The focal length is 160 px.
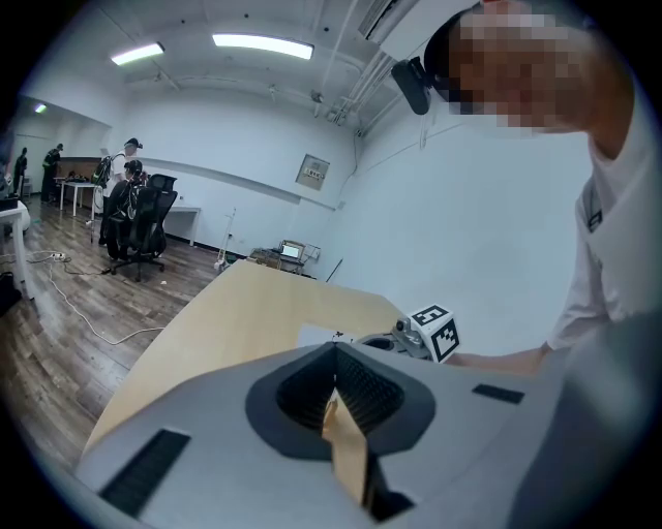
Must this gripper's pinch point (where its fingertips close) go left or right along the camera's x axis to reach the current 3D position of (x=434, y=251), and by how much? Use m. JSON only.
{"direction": "right", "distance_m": 0.630}

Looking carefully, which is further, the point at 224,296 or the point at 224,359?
the point at 224,296

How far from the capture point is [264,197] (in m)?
2.586

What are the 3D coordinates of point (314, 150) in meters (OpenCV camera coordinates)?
(-0.291, -2.070, 2.435)

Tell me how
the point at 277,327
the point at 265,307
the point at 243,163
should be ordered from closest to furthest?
1. the point at 277,327
2. the point at 265,307
3. the point at 243,163

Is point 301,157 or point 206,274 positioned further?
point 301,157

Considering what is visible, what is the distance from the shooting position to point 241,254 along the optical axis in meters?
2.771

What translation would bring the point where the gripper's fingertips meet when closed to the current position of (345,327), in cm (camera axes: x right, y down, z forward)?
(4.9, 18.5, 46.4)

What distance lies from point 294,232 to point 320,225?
0.509 metres

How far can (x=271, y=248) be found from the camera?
2.872 metres

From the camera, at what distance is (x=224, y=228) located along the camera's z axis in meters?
2.568

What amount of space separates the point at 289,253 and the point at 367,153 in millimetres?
2116

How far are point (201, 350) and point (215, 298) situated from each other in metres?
0.220

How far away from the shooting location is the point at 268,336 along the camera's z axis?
39.0cm

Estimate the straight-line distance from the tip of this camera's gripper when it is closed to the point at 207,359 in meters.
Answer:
0.332

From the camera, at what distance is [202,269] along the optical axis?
1.879m

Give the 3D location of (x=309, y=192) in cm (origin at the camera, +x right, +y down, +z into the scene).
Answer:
(-38.5, -130.9, 265.5)

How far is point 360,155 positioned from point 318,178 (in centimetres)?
88.7

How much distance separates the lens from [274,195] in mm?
2615

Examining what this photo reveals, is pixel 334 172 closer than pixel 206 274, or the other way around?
pixel 206 274

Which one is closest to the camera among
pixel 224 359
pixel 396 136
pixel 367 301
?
pixel 224 359

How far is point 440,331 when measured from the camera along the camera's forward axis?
203 millimetres

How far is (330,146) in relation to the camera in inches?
96.89

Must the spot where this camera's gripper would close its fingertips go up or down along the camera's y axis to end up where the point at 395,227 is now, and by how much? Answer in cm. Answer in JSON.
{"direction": "up", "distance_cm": 37.2}

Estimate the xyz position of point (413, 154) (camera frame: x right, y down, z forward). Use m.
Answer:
(0.760, -1.029, 1.174)

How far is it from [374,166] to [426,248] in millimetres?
1521

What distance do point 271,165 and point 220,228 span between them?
1.487 m
